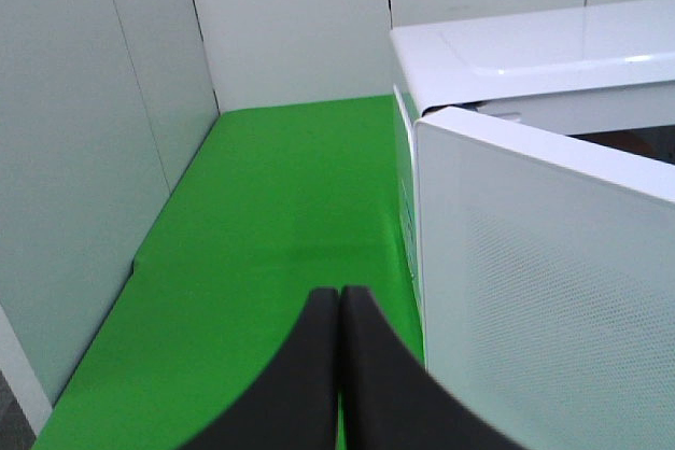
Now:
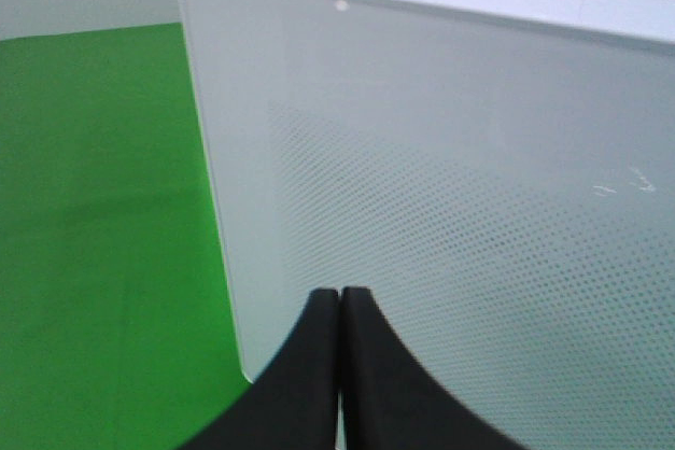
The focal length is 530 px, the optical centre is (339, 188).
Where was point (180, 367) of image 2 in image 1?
hidden
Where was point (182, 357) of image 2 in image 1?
hidden
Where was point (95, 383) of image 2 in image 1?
hidden
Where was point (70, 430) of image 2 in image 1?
hidden
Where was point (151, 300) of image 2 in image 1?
hidden
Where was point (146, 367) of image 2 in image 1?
hidden
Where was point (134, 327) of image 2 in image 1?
hidden
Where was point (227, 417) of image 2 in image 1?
on the gripper
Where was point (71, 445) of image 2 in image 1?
hidden
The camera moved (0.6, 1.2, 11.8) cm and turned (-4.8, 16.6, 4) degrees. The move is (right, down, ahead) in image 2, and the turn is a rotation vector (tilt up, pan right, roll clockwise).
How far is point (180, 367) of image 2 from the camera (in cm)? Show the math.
In image 1: hidden, so can't triangulate
Depth by eye ≈ 32.2 cm
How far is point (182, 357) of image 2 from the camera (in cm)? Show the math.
In image 1: hidden, so can't triangulate
Depth by eye ≈ 32.8 cm
